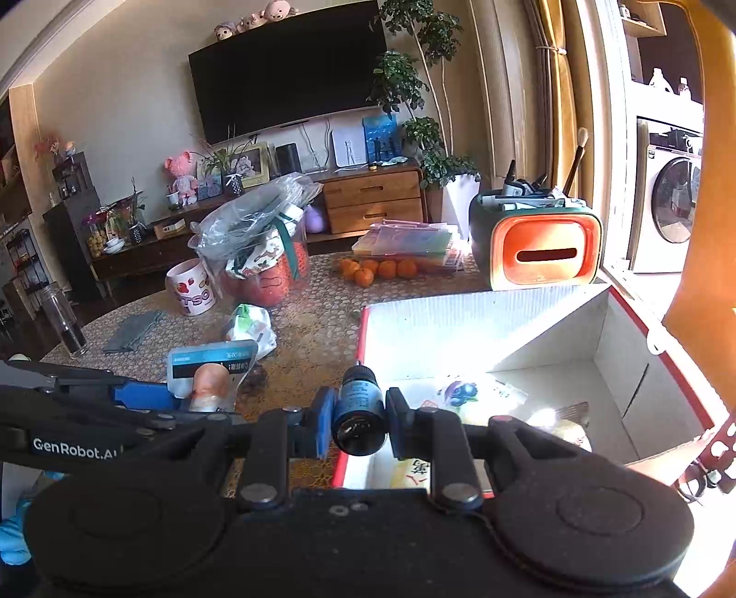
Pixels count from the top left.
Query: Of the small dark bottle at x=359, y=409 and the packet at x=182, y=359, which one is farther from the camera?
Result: the packet
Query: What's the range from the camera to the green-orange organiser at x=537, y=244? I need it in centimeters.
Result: 43 cm
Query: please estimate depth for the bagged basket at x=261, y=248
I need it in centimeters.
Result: 57 cm
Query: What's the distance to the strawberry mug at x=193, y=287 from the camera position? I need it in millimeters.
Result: 620 mm
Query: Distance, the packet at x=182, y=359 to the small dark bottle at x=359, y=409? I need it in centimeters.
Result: 14 cm
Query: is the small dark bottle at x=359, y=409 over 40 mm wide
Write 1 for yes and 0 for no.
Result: 0
